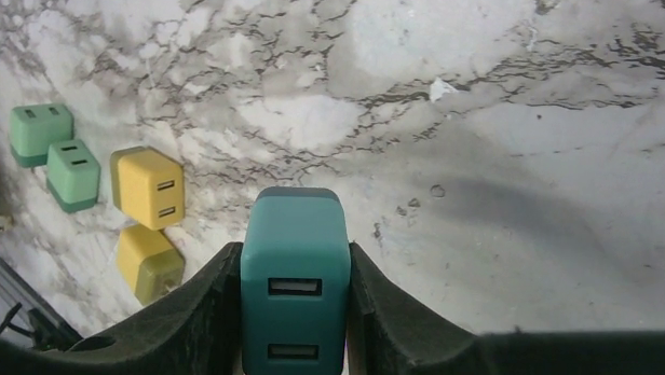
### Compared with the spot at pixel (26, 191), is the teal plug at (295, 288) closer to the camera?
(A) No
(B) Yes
(B) Yes

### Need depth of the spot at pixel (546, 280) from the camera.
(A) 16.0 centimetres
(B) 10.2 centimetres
(A) 16.0 centimetres

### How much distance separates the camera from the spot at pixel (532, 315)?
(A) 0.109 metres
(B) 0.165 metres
(B) 0.165 metres

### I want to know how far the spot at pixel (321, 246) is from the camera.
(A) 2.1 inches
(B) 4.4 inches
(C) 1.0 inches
(B) 4.4 inches

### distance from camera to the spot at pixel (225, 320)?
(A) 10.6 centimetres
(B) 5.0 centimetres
(A) 10.6 centimetres

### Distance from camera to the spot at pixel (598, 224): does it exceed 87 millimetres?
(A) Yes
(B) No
(A) Yes

